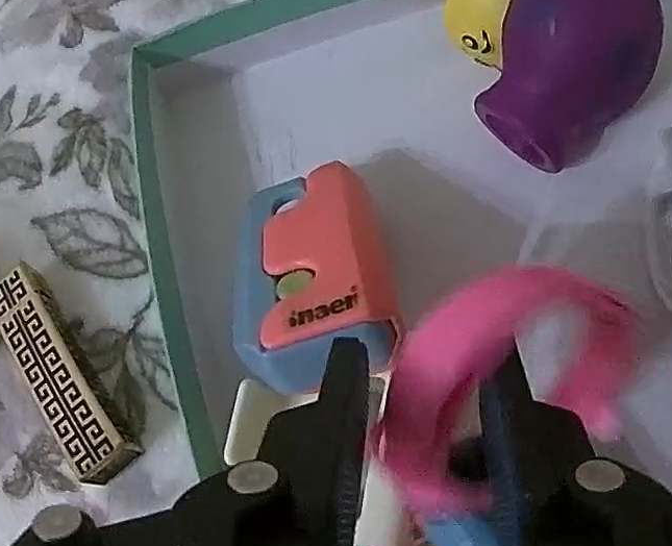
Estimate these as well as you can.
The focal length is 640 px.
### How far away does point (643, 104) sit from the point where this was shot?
0.201 m

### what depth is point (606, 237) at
0.187 m

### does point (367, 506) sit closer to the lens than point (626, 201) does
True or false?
true

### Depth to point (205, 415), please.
0.168 m

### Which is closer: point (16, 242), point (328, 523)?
point (328, 523)

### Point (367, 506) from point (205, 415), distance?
0.051 m

